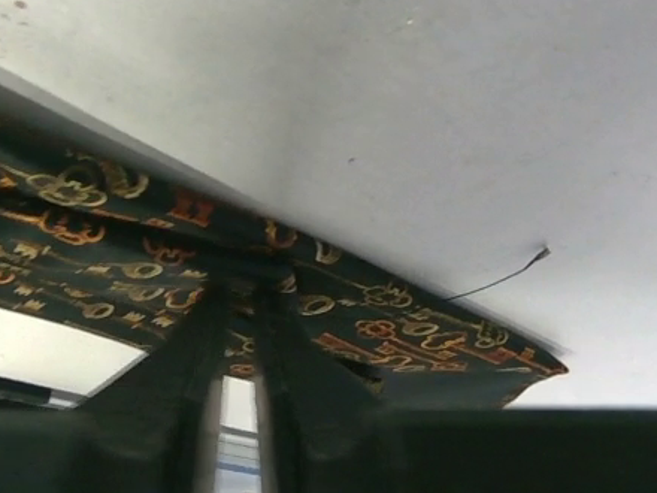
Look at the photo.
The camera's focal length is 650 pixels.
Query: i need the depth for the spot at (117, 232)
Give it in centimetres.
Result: 11.4 centimetres
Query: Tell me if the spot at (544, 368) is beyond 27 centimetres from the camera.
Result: nope
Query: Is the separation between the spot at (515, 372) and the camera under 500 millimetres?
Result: yep
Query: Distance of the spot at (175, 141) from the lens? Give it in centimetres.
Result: 10.3 centimetres
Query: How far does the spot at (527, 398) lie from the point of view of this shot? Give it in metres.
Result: 0.251 metres
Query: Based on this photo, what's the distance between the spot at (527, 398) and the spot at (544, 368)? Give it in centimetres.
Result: 5.8 centimetres
